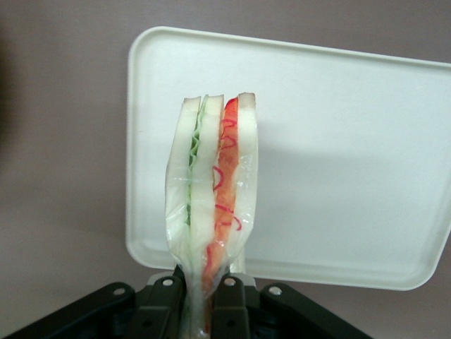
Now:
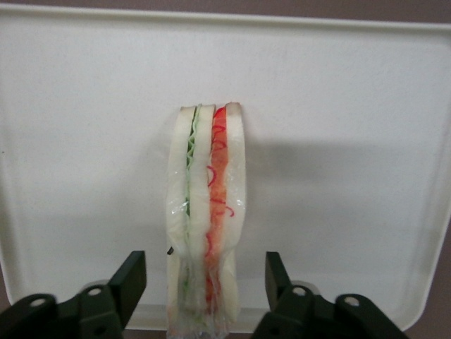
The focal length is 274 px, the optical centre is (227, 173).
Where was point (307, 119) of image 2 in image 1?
[367, 125]
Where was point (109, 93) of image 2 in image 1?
[229, 94]
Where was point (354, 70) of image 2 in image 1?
[404, 93]
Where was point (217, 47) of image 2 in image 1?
[312, 69]
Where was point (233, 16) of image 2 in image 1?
[327, 48]
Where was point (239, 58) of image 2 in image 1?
[326, 77]
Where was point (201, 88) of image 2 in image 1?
[296, 96]
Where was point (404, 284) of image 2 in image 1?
[421, 252]
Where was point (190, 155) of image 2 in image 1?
moved
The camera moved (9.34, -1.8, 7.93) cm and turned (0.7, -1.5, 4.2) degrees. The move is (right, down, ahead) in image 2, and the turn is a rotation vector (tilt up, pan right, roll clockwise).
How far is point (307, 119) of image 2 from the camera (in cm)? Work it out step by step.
In image 1: (367, 125)
Lens distortion: small
Without the rotation = (367, 125) rotated by (-0.7, 1.5, -4.2) degrees = (372, 117)
Parallax in x = 372 − 307 = 65 px
Pixels from centre = 372 − 227 = 145 px
Depth = (focal length × move right − pixels from centre × move ahead) / parallax = (274 × 9.34 − 145 × 7.93) / 65 = (2559.16 − 1149.85) / 65 = 1409.31 / 65 = 21.7 cm
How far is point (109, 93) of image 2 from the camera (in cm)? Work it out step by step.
In image 1: (229, 94)
Lens distortion: small
Without the rotation = (229, 94) rotated by (-0.7, 1.5, -4.2) degrees = (230, 97)
Parallax in x = 230 − 109 = 121 px
Pixels from centre = 230 − 227 = 3 px
Depth = (focal length × move right − pixels from centre × move ahead) / parallax = (274 × 9.34 − 3 × 7.93) / 121 = (2559.16 − 23.79) / 121 = 2535.37 / 121 = 21.0 cm
